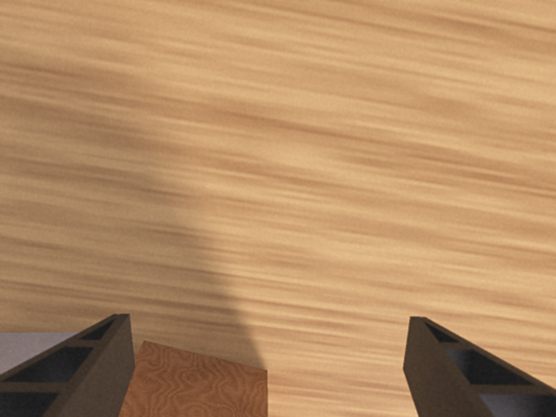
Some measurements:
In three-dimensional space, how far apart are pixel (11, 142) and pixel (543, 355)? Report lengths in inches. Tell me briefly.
About 10.4 inches.
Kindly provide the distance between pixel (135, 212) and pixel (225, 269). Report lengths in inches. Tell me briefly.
Just about 1.8 inches.
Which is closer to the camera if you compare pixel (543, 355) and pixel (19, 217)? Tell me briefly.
Looks like pixel (19, 217).
